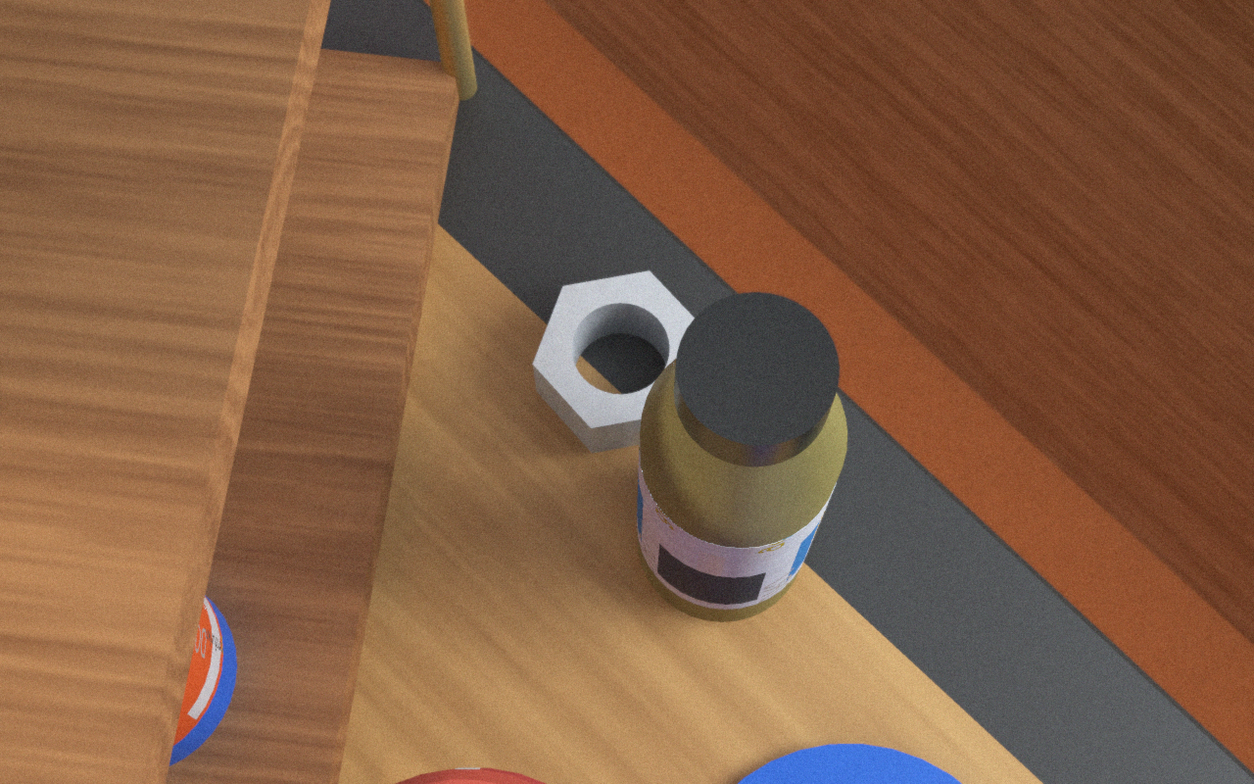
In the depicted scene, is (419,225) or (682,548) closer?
(682,548)

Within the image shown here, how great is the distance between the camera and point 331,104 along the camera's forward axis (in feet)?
1.477

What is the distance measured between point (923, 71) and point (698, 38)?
0.834 ft

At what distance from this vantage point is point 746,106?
1248 millimetres

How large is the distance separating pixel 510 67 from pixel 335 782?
1051 mm

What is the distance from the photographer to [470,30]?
1398 mm

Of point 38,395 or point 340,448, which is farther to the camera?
point 340,448

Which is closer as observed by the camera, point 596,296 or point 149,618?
point 149,618

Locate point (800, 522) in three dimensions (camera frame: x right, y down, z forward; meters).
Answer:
(0.035, 0.027, 0.342)

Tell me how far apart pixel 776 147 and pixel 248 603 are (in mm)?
907

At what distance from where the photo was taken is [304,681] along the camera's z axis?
15.67 inches

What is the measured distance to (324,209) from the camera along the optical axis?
1.443 feet

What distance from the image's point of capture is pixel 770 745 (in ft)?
1.330

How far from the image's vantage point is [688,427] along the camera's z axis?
31.4 centimetres

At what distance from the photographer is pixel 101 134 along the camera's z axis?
0.924 feet

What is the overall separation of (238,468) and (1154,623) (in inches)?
37.72

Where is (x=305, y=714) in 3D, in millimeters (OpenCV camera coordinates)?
(-76, 76, 395)

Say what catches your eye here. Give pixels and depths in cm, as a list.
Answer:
- bottle (739, 457): 31.0 cm
